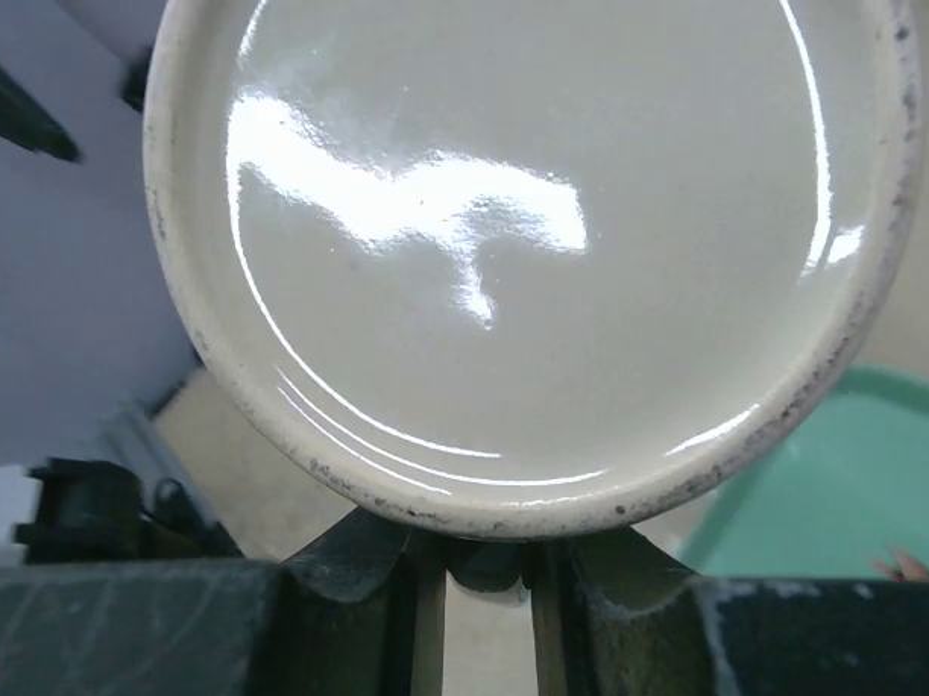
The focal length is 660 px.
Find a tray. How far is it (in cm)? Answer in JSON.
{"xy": [916, 469], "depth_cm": 34.5}
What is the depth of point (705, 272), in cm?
6.8
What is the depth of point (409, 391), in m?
0.071
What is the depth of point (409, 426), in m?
0.071
